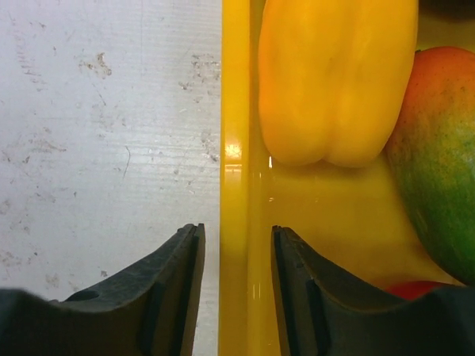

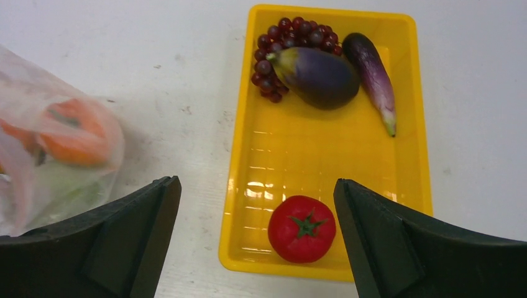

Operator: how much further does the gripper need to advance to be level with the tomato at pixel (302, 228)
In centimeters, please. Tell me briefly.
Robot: The tomato at pixel (302, 228) is 4.5 centimetres ahead.
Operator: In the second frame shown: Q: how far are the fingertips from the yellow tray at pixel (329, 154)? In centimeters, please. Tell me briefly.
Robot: Around 26.9 centimetres, I'd say.
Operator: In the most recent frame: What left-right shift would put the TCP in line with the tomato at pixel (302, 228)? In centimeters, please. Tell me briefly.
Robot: It comes to 5.0 centimetres right.
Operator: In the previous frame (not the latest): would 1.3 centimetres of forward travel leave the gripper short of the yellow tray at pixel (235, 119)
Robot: yep
